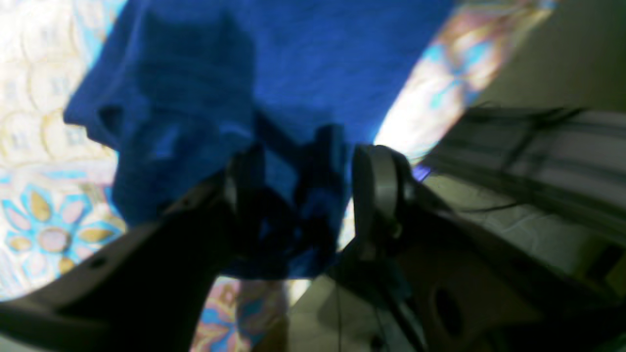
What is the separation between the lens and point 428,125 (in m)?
0.197

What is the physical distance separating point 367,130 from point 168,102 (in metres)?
0.120

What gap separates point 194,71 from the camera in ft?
0.495

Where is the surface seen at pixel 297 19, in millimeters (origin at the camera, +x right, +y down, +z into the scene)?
(-12, -96, 159)

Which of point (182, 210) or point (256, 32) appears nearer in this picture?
point (182, 210)

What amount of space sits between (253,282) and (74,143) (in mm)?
140

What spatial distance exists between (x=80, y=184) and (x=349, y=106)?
0.555 ft

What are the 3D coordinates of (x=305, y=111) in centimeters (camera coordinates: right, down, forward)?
(-0.8, -4.3, 17.1)

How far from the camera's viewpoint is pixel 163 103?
0.147 meters

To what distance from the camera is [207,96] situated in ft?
0.506

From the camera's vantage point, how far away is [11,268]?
15.6 cm

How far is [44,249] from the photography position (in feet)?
0.518

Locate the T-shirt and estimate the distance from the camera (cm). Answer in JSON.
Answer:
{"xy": [293, 58], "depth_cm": 16.4}

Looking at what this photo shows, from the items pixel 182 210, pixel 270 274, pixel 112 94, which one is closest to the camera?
pixel 182 210

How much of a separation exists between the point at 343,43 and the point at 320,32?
0.62 inches

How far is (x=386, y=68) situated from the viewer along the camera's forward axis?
17.0 centimetres

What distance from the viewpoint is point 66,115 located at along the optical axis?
5.65 inches

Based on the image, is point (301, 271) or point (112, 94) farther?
point (301, 271)
